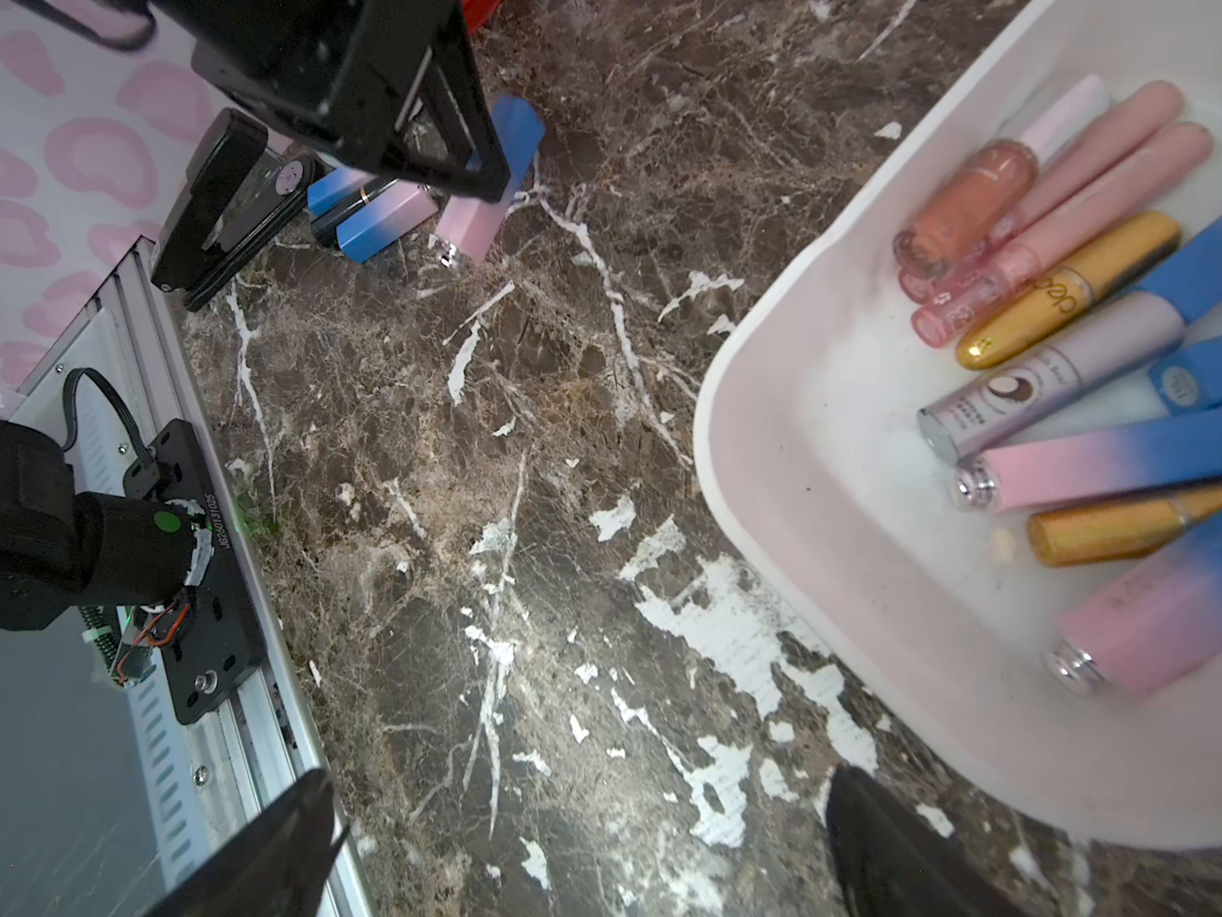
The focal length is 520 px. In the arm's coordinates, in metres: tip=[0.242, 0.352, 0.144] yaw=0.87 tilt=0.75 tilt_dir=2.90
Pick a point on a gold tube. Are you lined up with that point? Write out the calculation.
Gold tube: at (1116, 529)
Spot straight below the gripper: (703, 647)
Offset right in the picture ≈ 0.136 m
Offset up in the picture ≈ 0.045 m
Picture right, in the arm's axes = (cos(yaw), sin(yaw)) = (cos(0.87), sin(0.87)) = (0.645, 0.764)
Picture up, in the arm's axes = (-sin(yaw), cos(yaw)) = (-0.764, 0.645)
Move = offset right * picture right + offset up * picture up = 0.136 * (0.645, 0.764) + 0.045 * (-0.764, 0.645) = (0.053, 0.133) m
New position = tip + move = (0.242, 0.352) + (0.053, 0.133) = (0.295, 0.485) m
Distance to move = sqrt(0.053^2 + 0.133^2) = 0.143 m
Lined up (within 0.02 m)? 0.143 >= 0.02, so no
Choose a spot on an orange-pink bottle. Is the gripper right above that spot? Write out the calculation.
Orange-pink bottle: at (994, 179)
Spot straight below the gripper: (703, 647)
Offset right in the picture ≈ 0.111 m
Offset up in the picture ≈ 0.159 m
Picture right, in the arm's axes = (cos(yaw), sin(yaw)) = (cos(0.87), sin(0.87)) = (0.645, 0.764)
Picture up, in the arm's axes = (-sin(yaw), cos(yaw)) = (-0.764, 0.645)
Move = offset right * picture right + offset up * picture up = 0.111 * (0.645, 0.764) + 0.159 * (-0.764, 0.645) = (-0.050, 0.187) m
New position = tip + move = (0.242, 0.352) + (-0.050, 0.187) = (0.192, 0.539) m
Distance to move = sqrt((-0.050)^2 + 0.187^2) = 0.194 m
Lined up (within 0.02 m)? 0.194 >= 0.02, so no
